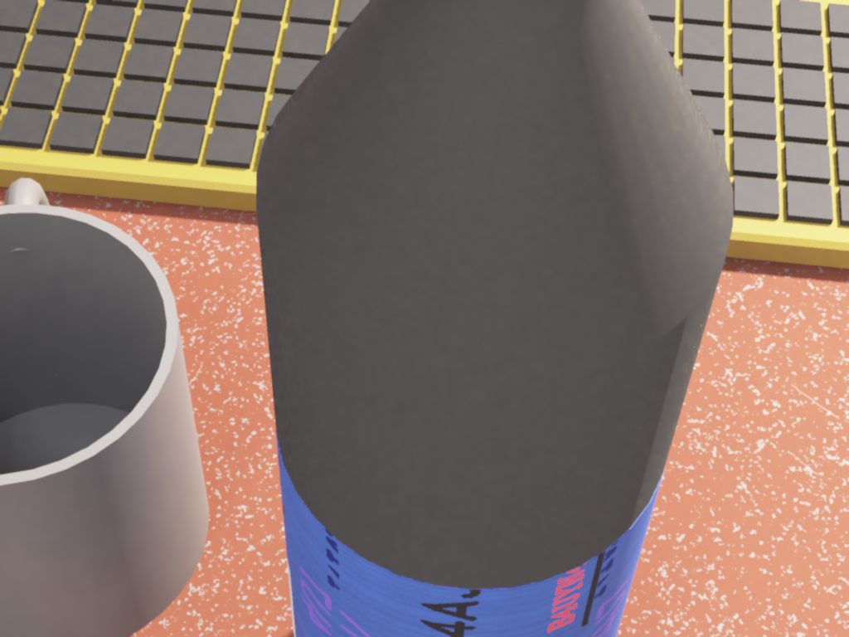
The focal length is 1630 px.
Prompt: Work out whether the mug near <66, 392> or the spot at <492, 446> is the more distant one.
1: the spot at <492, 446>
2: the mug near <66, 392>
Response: 2

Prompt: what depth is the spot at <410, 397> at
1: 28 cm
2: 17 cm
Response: 1

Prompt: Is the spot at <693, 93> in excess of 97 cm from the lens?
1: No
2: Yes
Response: 1

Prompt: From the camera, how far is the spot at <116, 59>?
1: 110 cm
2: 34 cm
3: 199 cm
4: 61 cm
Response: 4

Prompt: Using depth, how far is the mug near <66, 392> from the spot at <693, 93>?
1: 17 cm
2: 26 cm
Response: 2

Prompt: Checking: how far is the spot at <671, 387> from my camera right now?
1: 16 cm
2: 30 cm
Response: 2

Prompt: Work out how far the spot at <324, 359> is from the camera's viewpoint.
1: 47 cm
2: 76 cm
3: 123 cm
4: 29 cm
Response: 4

